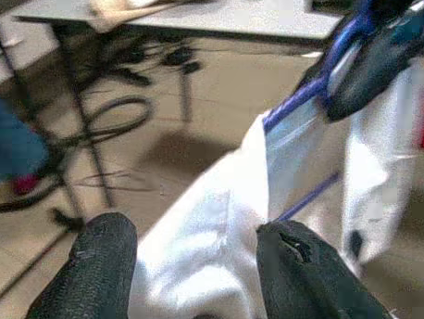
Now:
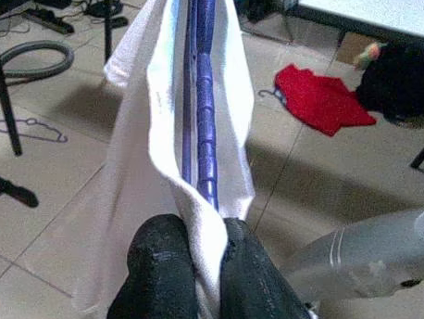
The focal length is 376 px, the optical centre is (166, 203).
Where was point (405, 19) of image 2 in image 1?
out of view
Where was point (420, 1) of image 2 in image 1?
out of view
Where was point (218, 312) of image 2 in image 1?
on the gripper
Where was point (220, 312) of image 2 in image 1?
on the gripper
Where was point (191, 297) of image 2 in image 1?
on the gripper
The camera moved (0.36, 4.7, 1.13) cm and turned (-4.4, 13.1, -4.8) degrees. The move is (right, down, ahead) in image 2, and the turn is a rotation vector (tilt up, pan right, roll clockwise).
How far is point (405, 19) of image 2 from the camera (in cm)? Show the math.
Same point in image 1: out of view, so can't triangulate
Depth ≈ 58.8 cm
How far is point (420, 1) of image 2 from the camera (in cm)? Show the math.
Same point in image 1: out of view, so can't triangulate
Depth ≈ 61.9 cm
